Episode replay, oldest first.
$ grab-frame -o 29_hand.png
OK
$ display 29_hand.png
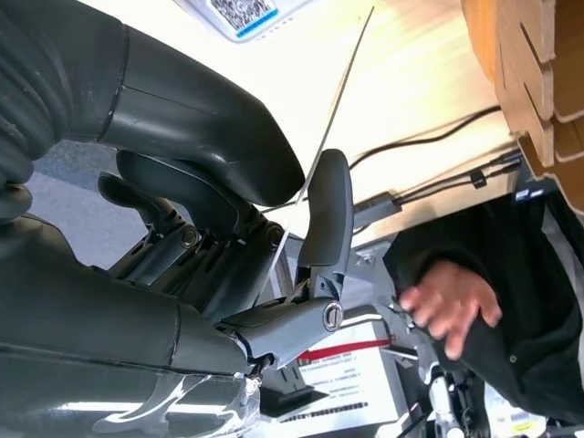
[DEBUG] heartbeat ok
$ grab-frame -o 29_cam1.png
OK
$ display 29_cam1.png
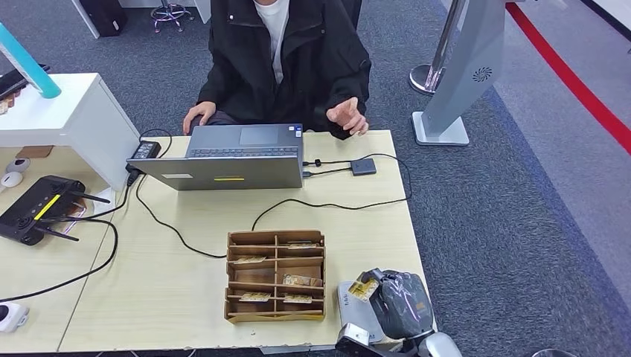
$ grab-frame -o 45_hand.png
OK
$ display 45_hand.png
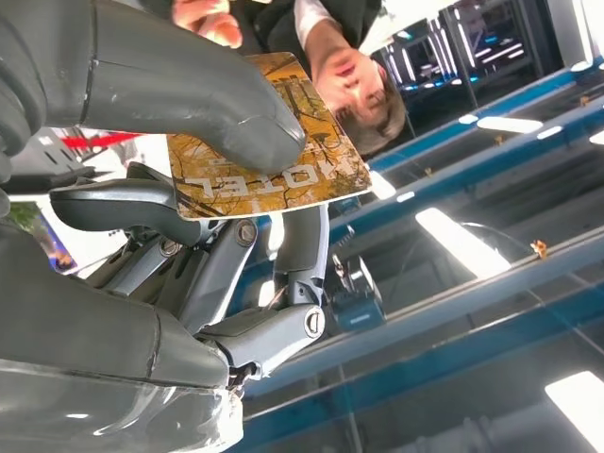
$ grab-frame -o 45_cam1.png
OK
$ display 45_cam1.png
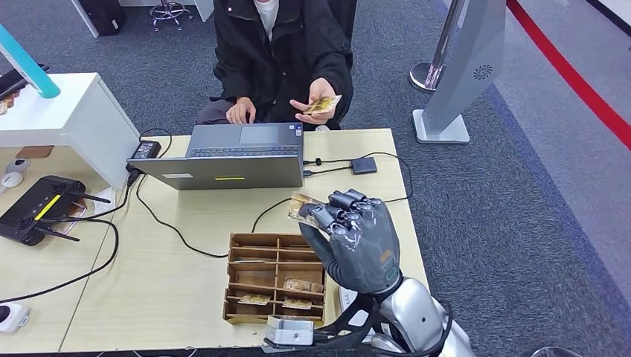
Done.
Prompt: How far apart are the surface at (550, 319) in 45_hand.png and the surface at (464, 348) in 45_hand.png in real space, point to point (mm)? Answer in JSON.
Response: {"answer_mm": 504}

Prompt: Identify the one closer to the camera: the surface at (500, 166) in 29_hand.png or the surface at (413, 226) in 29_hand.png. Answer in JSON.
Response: {"answer": "surface at (500, 166) in 29_hand.png"}

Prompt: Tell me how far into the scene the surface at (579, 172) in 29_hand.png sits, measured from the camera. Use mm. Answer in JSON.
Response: {"answer_mm": 181}

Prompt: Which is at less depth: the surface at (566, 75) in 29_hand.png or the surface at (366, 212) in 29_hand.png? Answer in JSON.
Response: {"answer": "surface at (566, 75) in 29_hand.png"}

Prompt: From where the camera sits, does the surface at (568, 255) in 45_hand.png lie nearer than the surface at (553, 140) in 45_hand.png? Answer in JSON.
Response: {"answer": true}

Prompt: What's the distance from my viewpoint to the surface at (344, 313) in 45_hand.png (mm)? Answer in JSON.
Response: {"answer_mm": 2372}

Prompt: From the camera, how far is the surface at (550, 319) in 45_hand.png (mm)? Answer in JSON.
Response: {"answer_mm": 2337}

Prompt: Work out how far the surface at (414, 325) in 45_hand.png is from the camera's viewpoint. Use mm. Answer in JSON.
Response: {"answer_mm": 2505}

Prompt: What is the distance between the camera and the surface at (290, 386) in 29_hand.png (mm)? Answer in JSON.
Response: {"answer_mm": 1327}

